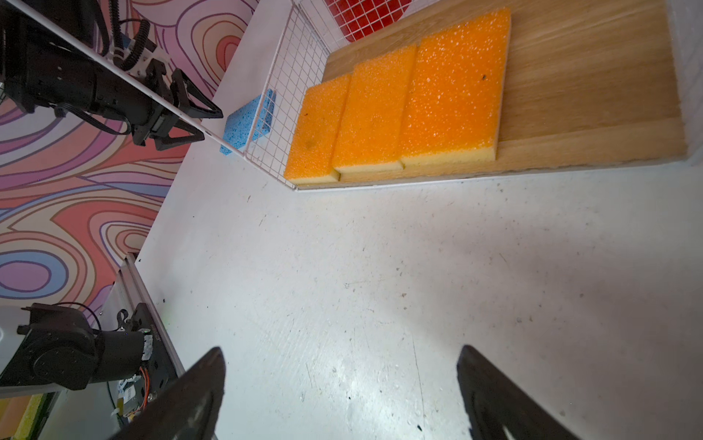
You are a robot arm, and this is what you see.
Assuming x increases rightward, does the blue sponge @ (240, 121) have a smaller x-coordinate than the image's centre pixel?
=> Yes.
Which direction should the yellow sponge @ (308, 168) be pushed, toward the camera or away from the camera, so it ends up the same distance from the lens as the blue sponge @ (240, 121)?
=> Away from the camera.
